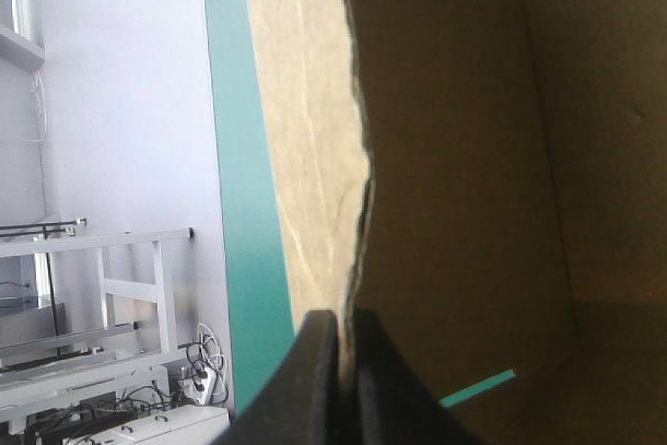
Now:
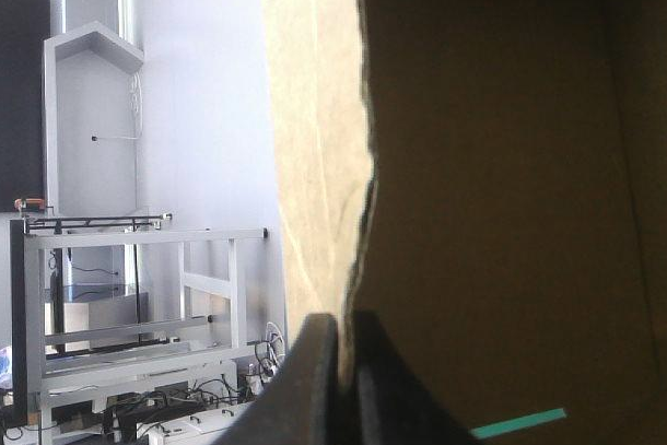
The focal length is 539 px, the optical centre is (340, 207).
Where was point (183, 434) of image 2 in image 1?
out of view
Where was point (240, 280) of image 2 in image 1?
[166, 283]
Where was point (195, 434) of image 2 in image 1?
[128, 443]
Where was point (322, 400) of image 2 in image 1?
on the gripper
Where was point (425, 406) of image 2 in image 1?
on the gripper
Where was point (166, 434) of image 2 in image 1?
out of view
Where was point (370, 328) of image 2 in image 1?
on the gripper
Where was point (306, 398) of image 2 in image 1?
on the gripper
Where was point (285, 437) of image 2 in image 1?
on the gripper
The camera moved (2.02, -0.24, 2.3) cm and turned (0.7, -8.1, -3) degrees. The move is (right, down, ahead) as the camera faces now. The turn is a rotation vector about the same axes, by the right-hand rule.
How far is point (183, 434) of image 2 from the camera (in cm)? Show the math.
Same point in image 1: out of view, so can't triangulate
Depth by eye ≈ 269.7 cm
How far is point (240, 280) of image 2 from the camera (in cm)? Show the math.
Same point in image 1: (166, 283)
Lens distortion: small
Corrected for the turn = (166, 283) rotated by (-0.7, 8.1, 3) degrees = (243, 280)
Disparity in x = 243 − 240 = 3 px, too small to triangulate
Depth by eye ≈ 316.4 cm
